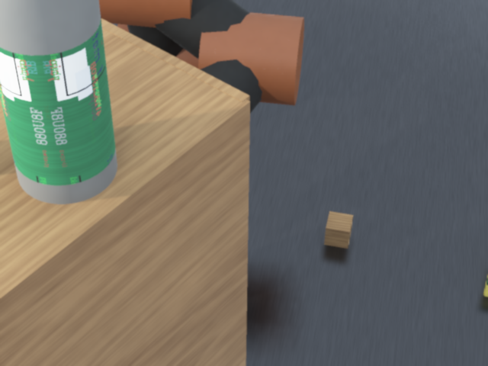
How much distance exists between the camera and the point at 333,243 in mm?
1237

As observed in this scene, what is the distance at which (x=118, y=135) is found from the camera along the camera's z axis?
1.978 ft

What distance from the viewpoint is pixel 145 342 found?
664mm

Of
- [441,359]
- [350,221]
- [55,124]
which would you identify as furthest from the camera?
[350,221]

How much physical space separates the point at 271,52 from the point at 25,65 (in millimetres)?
619

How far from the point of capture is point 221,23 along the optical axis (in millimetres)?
1099

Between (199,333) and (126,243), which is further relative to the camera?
(199,333)

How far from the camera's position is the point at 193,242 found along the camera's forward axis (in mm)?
653

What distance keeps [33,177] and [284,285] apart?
0.676 m

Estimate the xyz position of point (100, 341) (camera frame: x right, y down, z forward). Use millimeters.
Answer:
(-89, 99, 615)

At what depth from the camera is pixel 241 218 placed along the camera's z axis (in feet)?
2.276

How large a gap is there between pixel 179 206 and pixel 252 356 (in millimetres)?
537

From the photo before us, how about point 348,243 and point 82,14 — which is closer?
point 82,14

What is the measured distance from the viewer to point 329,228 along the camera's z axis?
4.005 ft

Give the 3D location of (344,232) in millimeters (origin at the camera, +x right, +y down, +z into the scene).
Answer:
(124, 61, 1218)

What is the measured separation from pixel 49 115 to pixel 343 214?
2.498ft

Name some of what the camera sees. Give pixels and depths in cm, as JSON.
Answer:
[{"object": "block", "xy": [338, 229], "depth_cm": 121.9}]

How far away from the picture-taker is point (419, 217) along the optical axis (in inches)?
50.25
